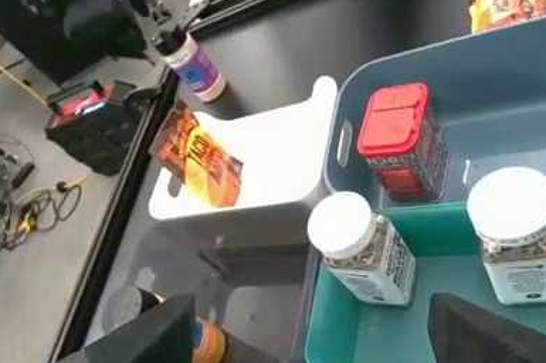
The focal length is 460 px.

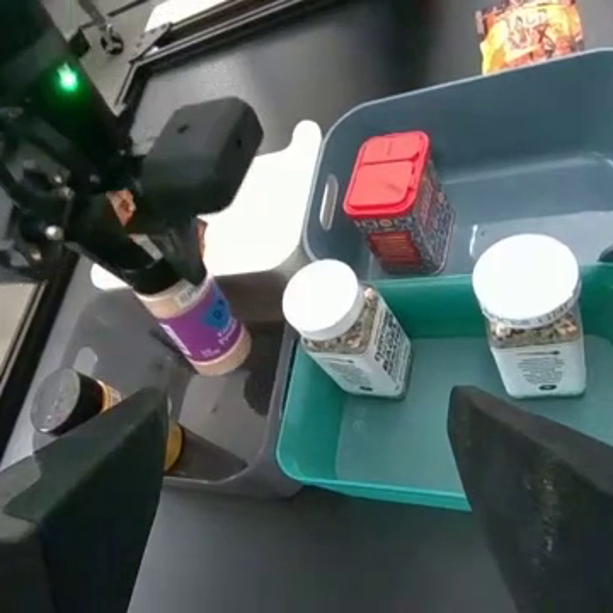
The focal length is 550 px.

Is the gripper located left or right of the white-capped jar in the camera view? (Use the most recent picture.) Left
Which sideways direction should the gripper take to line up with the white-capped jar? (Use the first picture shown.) Right
